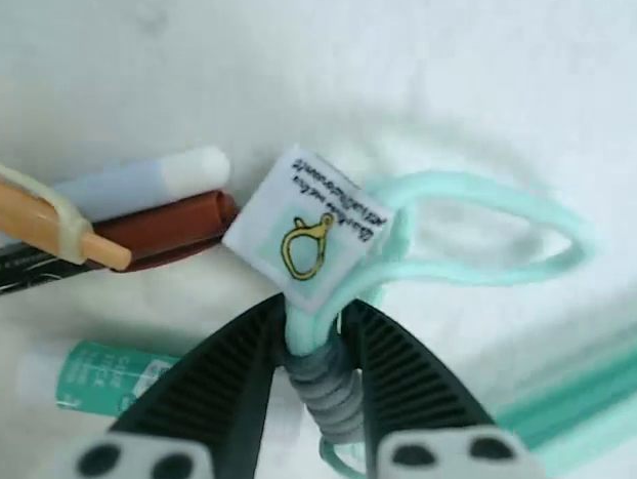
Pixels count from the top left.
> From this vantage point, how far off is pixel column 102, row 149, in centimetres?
12.3
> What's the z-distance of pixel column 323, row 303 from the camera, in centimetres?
11.0
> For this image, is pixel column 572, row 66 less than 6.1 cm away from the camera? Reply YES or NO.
NO.
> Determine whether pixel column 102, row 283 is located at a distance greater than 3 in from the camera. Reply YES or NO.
YES.
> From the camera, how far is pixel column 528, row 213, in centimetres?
11.9
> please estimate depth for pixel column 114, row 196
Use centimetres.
11.5
